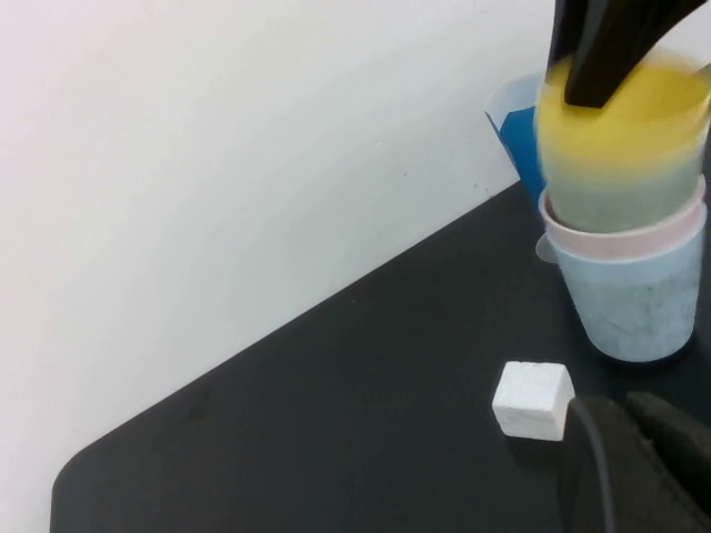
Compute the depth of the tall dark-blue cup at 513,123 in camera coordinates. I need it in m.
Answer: 0.450 meters.
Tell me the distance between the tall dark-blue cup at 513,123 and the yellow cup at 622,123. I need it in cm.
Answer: 16.4 centimeters.
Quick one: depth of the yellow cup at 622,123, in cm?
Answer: 29.0 centimeters.
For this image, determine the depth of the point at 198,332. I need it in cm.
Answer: 56.9 centimeters.
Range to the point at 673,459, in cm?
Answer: 9.1 centimeters.
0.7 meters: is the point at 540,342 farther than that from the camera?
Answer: Nope.
